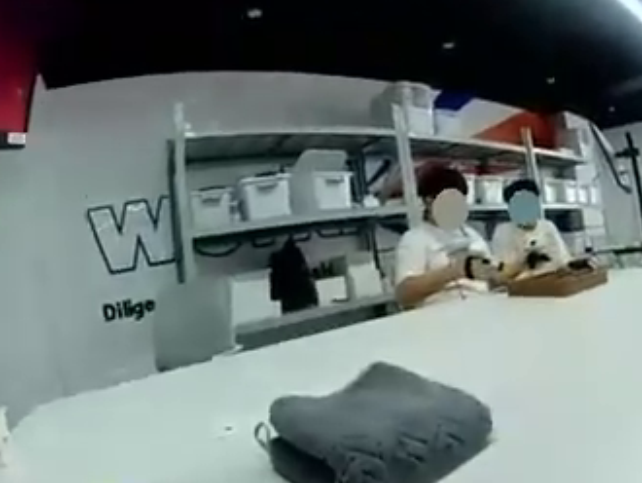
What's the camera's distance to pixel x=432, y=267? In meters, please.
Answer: Pixel x=432, y=267 sits about 1.724m away.
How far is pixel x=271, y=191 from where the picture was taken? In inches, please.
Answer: Roughly 98.2in.
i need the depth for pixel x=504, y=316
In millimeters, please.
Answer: Maybe 995mm.
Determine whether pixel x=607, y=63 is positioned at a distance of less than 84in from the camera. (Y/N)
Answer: N.
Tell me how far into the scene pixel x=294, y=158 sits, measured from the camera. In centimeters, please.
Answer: About 312.0cm from the camera.
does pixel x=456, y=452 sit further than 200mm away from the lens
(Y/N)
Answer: Y.
